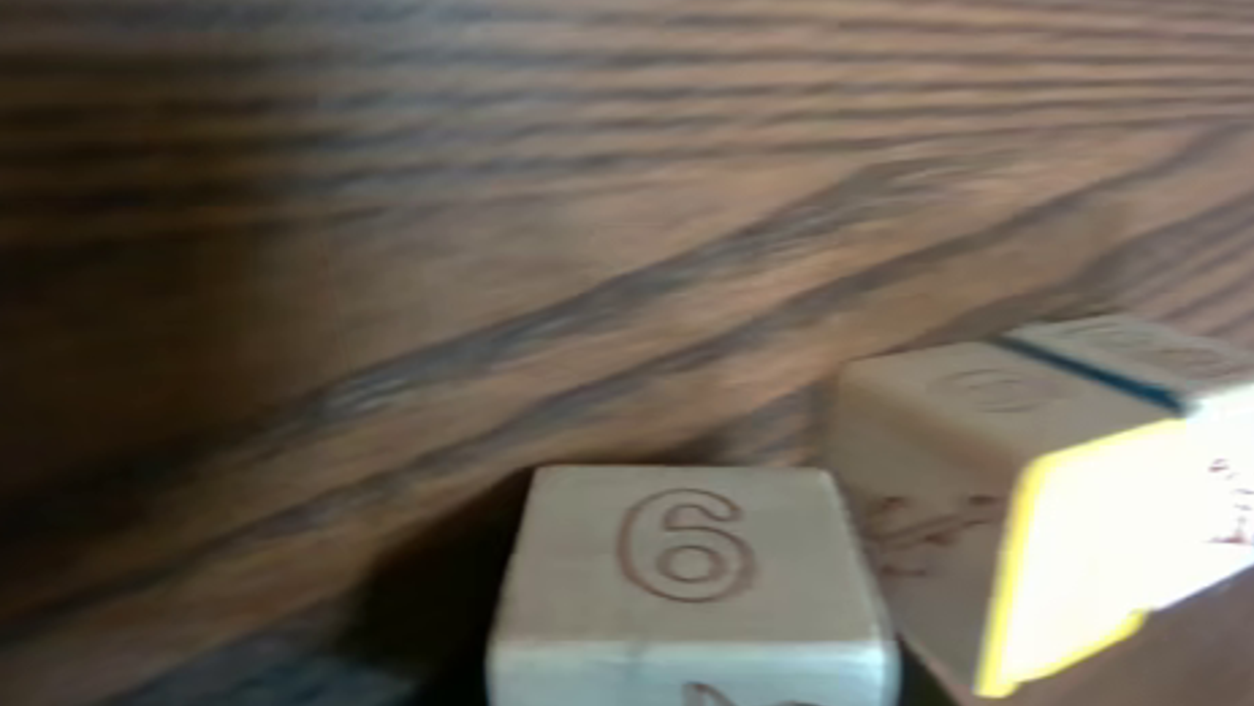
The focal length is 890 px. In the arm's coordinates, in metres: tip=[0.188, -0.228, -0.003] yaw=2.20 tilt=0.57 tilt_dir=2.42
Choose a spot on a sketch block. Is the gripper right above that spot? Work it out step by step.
Sketch block: pixel (693, 661)
Where the gripper would land: (659, 661)
Offset right in the image ≈ -0.009 m (measured in the arm's xy plane; from this camera angle, the point appears right of the landing spot)
Offset up in the image ≈ 0.016 m
Image right, in the arm's axes = (cos(yaw), sin(yaw)) = (cos(2.20), sin(2.20)) = (-0.589, 0.808)
Image up, in the arm's axes = (-sin(yaw), cos(yaw)) = (-0.808, -0.589)
Move = offset right * image right + offset up * image up = -0.009 * (-0.589, 0.808) + 0.016 * (-0.808, -0.589) = (-0.008, -0.017) m
Target = tip + move = (0.188, -0.228) + (-0.008, -0.017) = (0.180, -0.245) m
Length of the move = sqrt((-0.008)^2 + (-0.017)^2) = 0.019 m
Lined up (within 0.02 m)? 0.019 < 0.02, so yes
